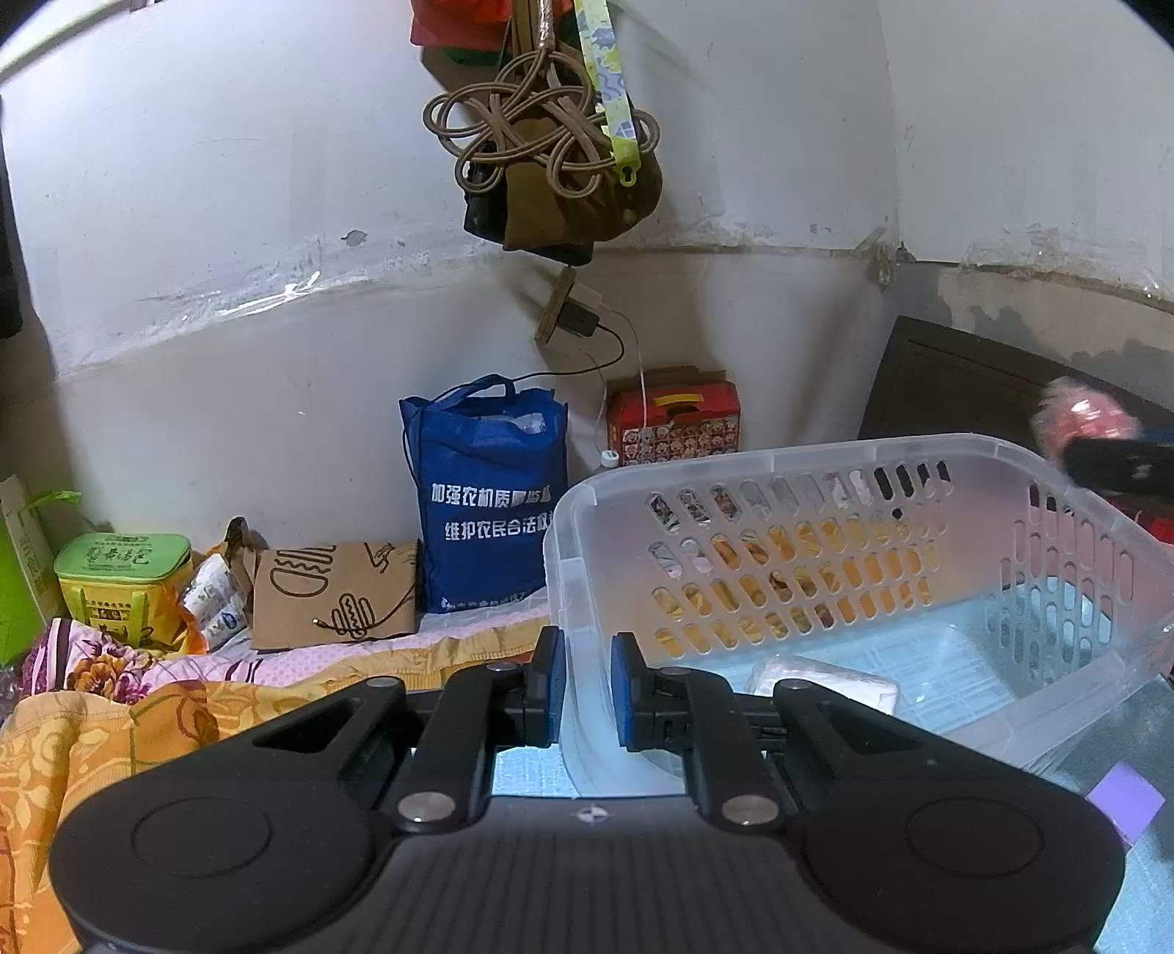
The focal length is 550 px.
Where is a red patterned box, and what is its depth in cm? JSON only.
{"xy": [679, 430], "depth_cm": 102.2}
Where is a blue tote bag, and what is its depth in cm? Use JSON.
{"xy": [483, 500], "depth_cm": 83.4}
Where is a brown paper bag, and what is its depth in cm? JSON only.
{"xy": [329, 595], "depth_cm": 86.3}
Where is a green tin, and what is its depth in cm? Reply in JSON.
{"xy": [120, 573], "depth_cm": 66.4}
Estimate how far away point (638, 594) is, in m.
0.272
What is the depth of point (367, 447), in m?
0.888
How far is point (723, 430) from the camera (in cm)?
106.8
